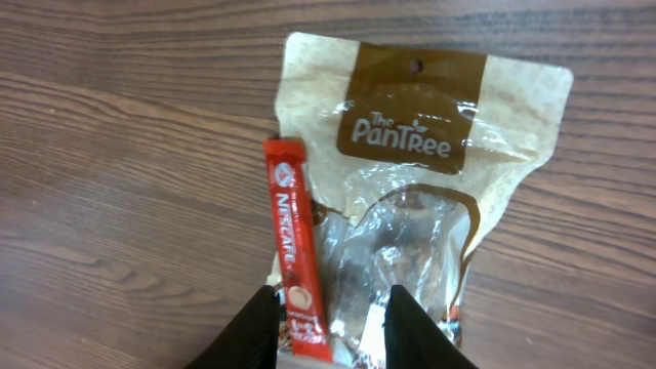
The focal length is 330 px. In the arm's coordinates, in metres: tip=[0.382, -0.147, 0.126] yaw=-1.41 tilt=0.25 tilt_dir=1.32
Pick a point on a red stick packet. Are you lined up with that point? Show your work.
Red stick packet: pixel (283, 150)
Where the gripper would land: (370, 181)
Gap right in the image ~ -0.056 m
Gap up in the image ~ 0.013 m
Image right, in the arm's axes = (cos(yaw), sin(yaw)) = (cos(-1.41), sin(-1.41)) = (0.160, -0.987)
Image up, in the arm's axes = (-sin(yaw), cos(yaw)) = (0.987, 0.160)
Move = gap right * image right + gap up * image up = -0.056 * (0.160, -0.987) + 0.013 * (0.987, 0.160) = (0.004, 0.057) m
New position = tip + move = (0.382, -0.147) + (0.004, 0.057) = (0.386, -0.090) m
Distance to move = sqrt(0.004**2 + 0.057**2) = 0.057 m
Lined up (within 0.02 m)? 0.057 >= 0.02, so no
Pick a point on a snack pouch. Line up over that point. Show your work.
Snack pouch: pixel (424, 124)
Where the gripper would land: (370, 181)
Gap right in the image ~ 0.027 m
Gap up in the image ~ 0.033 m
Image right, in the arm's axes = (cos(yaw), sin(yaw)) = (cos(-1.41), sin(-1.41)) = (0.160, -0.987)
Image up, in the arm's axes = (-sin(yaw), cos(yaw)) = (0.987, 0.160)
Move = gap right * image right + gap up * image up = 0.027 * (0.160, -0.987) + 0.033 * (0.987, 0.160) = (0.037, -0.021) m
New position = tip + move = (0.382, -0.147) + (0.037, -0.021) = (0.419, -0.168) m
Distance to move = sqrt(0.037**2 + (-0.021)**2) = 0.043 m
Lined up before moving (within 0.02 m)? 0.043 >= 0.02, so no
